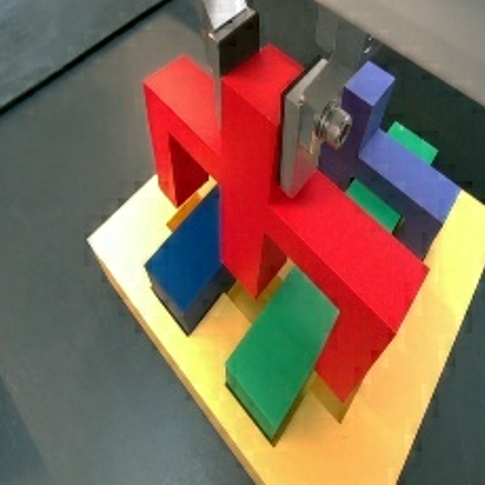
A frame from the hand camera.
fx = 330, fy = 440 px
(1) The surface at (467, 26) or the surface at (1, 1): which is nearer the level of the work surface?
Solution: surface at (1, 1)
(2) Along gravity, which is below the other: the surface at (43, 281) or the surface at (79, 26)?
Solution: surface at (43, 281)
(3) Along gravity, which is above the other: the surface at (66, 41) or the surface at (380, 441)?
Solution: surface at (380, 441)
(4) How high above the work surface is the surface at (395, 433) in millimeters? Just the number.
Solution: 54
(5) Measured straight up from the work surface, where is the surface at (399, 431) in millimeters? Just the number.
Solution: 54
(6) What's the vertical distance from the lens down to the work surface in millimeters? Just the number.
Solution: 263
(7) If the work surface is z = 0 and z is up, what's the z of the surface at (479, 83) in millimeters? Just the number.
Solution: 225
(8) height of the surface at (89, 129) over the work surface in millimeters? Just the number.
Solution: 0
